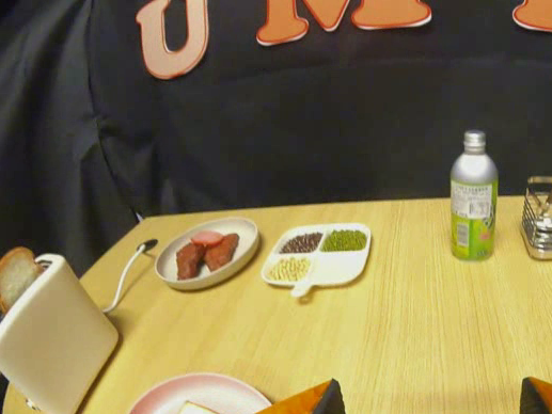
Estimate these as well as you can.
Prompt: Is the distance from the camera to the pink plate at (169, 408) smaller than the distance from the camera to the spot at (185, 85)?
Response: yes

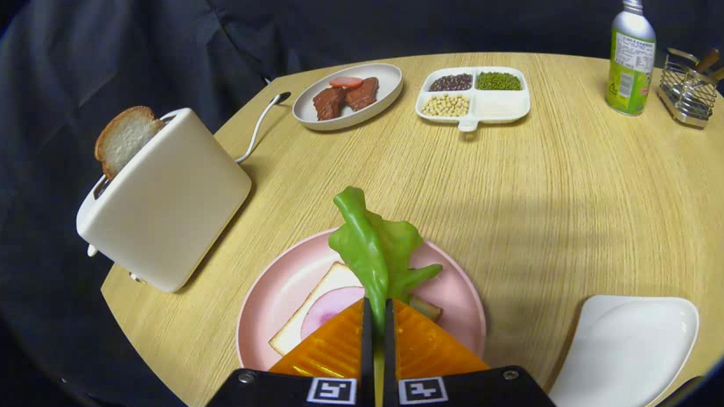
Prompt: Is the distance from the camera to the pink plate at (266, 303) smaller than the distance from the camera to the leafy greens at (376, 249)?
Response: no

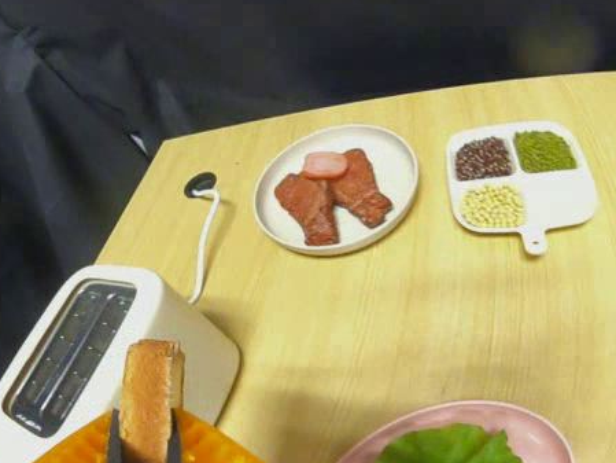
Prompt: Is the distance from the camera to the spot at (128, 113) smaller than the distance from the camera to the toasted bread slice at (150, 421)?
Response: no

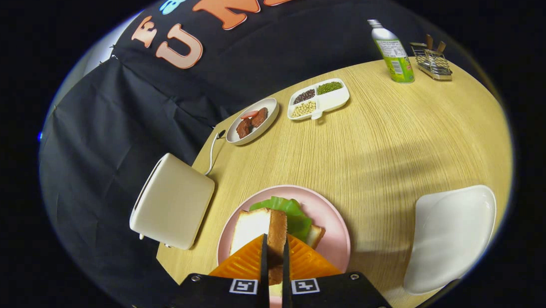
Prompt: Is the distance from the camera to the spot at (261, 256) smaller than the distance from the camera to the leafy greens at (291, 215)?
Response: yes

